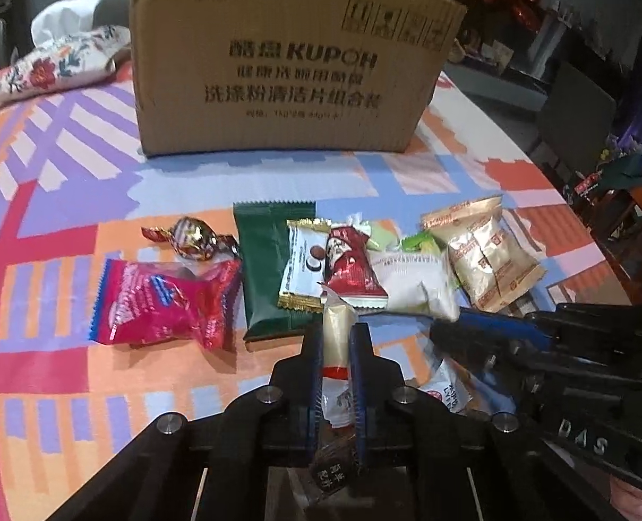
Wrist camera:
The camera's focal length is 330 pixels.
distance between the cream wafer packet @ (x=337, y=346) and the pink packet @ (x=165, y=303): 3.2 in
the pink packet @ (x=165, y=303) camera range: 5.5 in
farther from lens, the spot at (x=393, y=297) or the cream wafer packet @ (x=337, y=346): The spot at (x=393, y=297)
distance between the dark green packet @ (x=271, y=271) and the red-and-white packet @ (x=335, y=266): 1.4 in
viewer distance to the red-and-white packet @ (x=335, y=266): 6.9 in
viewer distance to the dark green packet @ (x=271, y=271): 7.0 in
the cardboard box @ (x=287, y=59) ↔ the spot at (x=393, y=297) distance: 6.6 in
